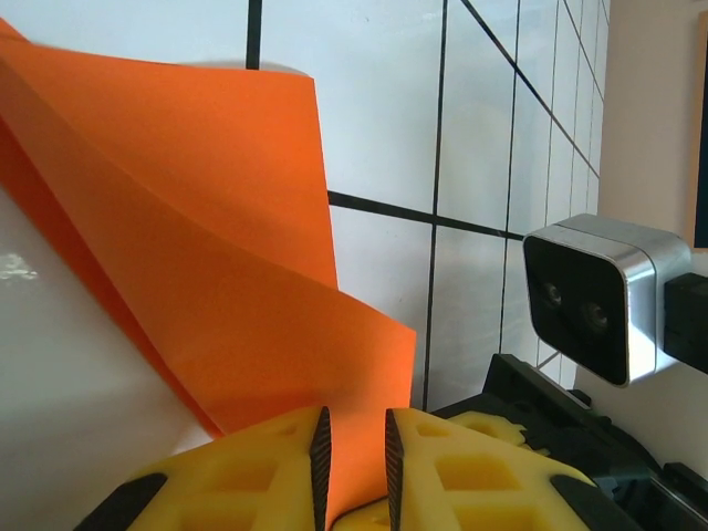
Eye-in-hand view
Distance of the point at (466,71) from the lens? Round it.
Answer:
20 centimetres.
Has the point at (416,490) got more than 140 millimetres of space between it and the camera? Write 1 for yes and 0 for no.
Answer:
0
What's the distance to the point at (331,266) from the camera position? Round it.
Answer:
Depth: 13 centimetres.
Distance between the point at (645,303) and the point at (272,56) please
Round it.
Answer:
My estimate is 11 centimetres.
